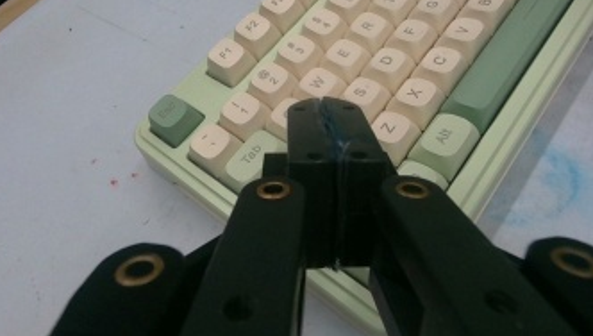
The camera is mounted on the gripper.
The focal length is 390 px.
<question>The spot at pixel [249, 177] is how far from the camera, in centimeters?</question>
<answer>15</answer>
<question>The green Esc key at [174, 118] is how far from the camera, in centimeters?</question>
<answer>17</answer>
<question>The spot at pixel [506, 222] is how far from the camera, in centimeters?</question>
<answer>15</answer>
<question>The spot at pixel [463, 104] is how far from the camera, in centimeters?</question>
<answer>14</answer>
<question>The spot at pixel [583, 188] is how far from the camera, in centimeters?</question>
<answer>14</answer>
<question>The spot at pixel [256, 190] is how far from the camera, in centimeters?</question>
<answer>8</answer>
